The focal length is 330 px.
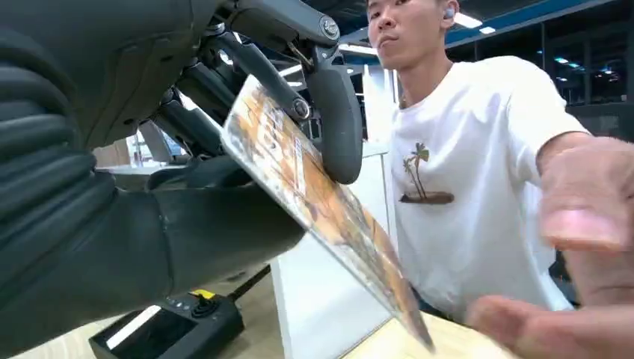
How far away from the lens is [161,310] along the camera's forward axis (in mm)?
434

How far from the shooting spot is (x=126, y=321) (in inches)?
16.83
